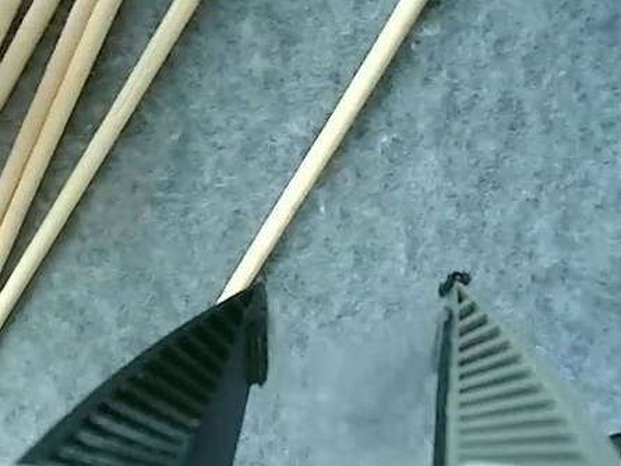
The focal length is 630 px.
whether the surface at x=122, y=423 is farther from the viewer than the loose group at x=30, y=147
No.

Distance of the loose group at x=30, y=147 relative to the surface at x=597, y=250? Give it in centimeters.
That's roughly 15.8 cm.

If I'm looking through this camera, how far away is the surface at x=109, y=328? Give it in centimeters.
20.2 cm from the camera.

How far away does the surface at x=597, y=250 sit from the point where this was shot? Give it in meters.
The depth is 0.164 m.

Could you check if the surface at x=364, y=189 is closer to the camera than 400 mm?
Yes.

